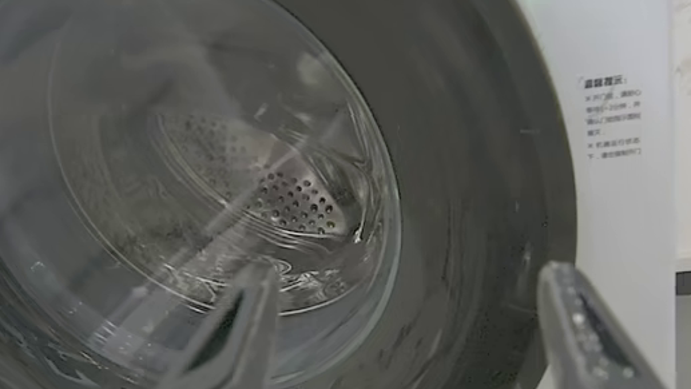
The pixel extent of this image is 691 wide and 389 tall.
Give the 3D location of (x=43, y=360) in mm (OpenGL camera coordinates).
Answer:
(-233, -129, -522)

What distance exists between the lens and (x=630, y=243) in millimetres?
360

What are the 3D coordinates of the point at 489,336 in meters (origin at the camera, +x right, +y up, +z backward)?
(0.084, -0.082, -0.374)

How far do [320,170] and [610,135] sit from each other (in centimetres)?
20.1

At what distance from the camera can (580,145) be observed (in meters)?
0.343

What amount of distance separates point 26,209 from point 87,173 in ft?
0.165

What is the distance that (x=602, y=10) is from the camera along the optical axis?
321 millimetres

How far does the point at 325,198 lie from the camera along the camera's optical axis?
47.3 cm

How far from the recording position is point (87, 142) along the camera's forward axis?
1.627ft

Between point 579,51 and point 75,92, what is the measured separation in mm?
333

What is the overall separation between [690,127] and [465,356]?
2.052 feet

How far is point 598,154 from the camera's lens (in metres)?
0.343

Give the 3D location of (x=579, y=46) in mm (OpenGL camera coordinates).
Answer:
(116, 74, -327)

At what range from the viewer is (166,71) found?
0.456 metres

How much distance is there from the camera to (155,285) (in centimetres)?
54.3

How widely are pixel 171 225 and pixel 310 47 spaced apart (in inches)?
7.71

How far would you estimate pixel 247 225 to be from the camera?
505mm

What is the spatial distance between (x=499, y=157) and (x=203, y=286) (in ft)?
0.950
